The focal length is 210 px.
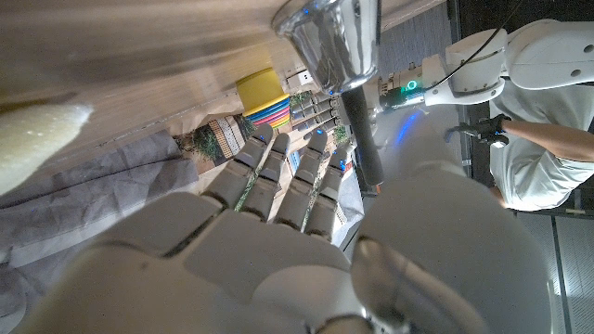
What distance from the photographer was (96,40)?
0.221 feet

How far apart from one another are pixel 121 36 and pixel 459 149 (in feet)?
7.313

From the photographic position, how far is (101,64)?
0.084 meters

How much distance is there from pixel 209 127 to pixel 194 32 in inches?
24.81

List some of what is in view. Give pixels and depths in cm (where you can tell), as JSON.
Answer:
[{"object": "white shirt", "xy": [540, 178]}, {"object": "handle", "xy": [368, 139], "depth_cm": 15.5}]

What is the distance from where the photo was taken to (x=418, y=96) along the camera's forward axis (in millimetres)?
339

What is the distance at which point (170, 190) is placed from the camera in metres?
0.599

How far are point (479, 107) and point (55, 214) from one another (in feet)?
7.487

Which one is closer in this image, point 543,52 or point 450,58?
point 543,52

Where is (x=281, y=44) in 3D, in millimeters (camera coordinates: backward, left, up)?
(-199, 19, 115)

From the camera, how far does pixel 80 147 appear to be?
26.0 cm

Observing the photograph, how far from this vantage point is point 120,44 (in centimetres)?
7.6

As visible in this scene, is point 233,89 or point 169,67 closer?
point 169,67

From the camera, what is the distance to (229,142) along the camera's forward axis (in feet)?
2.315

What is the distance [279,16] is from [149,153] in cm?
61.6

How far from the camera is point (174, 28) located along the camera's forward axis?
0.268 feet

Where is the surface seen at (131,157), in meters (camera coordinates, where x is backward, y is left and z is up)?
(-0.547, 0.450, 0.042)

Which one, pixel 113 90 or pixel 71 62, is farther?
pixel 113 90
